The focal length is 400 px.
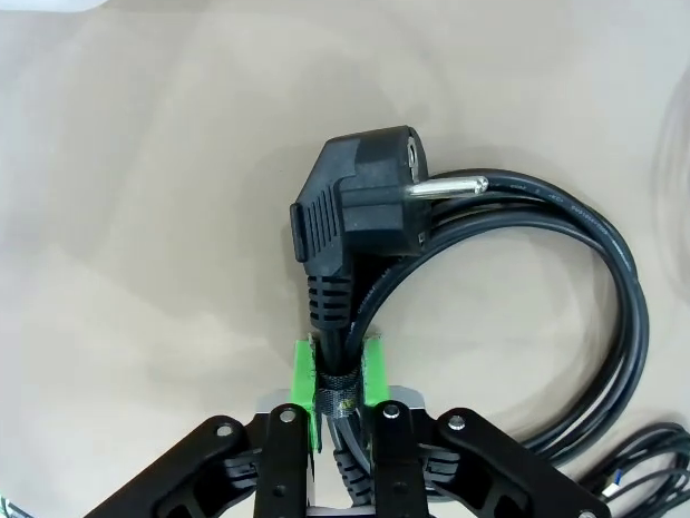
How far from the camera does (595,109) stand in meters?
0.128

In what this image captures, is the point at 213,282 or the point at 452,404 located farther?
the point at 452,404

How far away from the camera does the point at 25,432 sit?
169 mm

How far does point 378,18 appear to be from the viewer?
0.381ft

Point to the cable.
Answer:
[627,315]

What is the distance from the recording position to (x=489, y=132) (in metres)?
0.130

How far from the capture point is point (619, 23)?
0.115 meters

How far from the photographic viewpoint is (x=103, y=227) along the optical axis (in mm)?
134

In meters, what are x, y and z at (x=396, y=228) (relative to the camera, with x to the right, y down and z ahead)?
(0.013, -0.008, 0.104)

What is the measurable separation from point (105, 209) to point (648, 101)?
222 mm

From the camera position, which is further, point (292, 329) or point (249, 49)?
point (292, 329)

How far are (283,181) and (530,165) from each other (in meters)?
0.088

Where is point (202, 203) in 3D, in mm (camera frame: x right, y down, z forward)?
(-49, -19, 134)

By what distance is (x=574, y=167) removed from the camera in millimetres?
135

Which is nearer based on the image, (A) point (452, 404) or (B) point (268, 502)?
(B) point (268, 502)

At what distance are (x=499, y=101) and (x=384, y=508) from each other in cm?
12.8

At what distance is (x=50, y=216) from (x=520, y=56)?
0.187 m

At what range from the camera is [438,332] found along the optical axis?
0.508 ft
